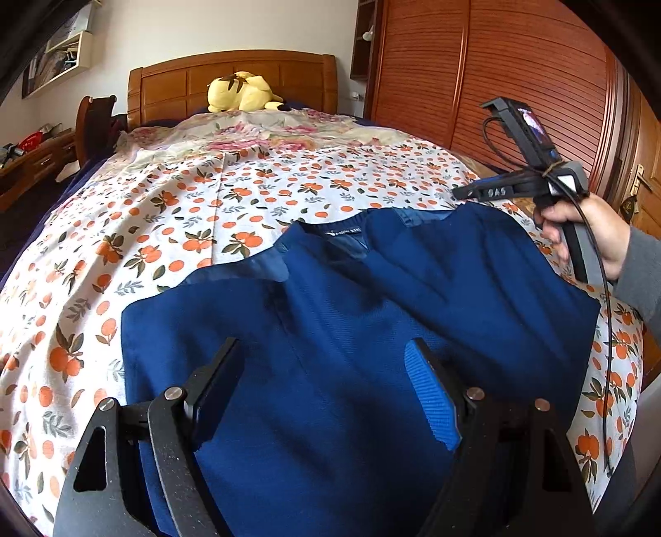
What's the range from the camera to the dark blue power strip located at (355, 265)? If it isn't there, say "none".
none
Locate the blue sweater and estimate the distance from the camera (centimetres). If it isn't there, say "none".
(331, 331), 18.5 cm
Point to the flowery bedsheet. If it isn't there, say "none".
(165, 215)
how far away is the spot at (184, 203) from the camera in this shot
roughly 37.4 cm
